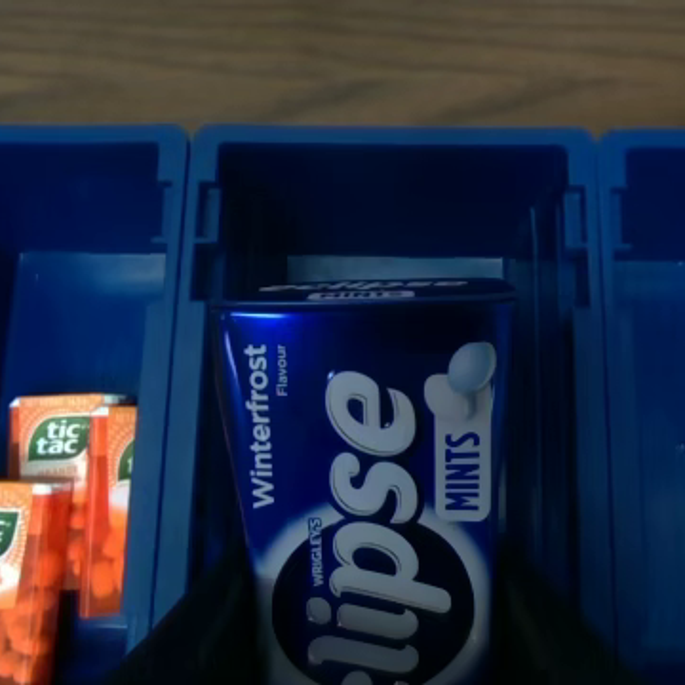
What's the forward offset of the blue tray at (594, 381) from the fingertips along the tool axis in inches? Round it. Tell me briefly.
Approx. 2 inches.

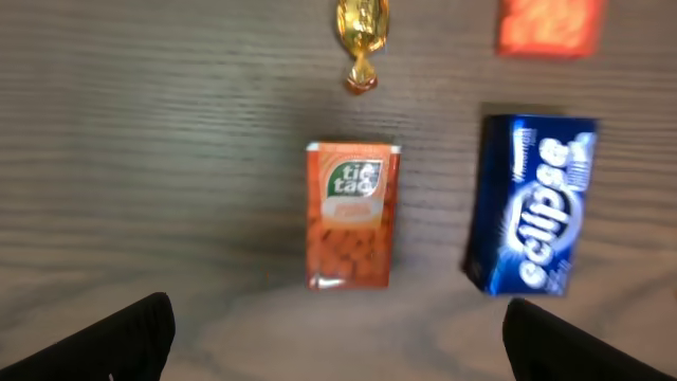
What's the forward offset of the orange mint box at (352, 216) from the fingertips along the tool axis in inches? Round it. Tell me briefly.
Approx. 2 inches.

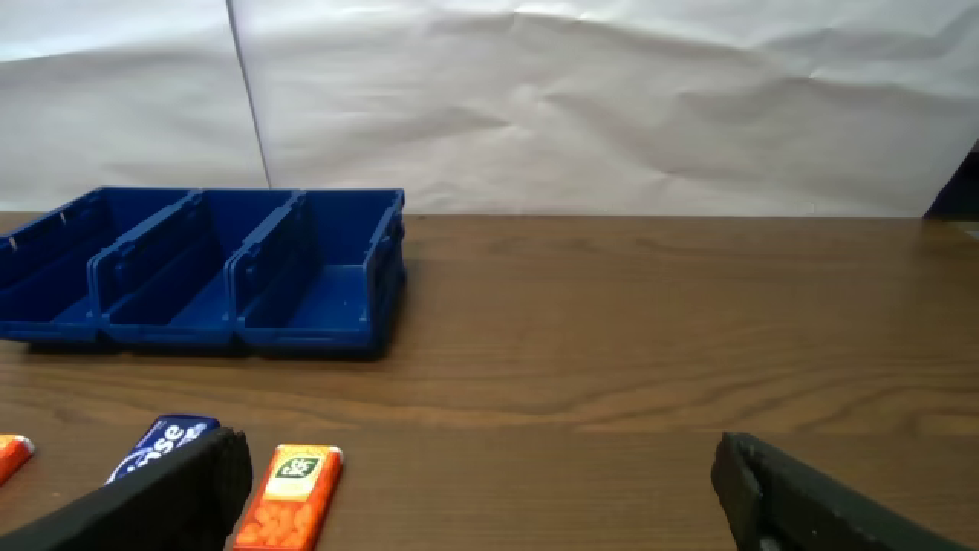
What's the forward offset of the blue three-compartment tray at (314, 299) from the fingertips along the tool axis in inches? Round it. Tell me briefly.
Approx. 12 inches.

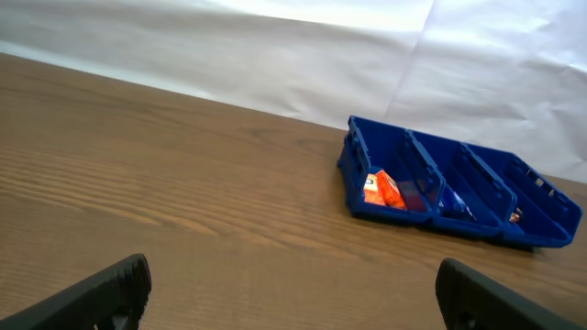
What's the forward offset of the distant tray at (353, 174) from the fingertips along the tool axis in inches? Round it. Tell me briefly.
Approx. 11 inches.

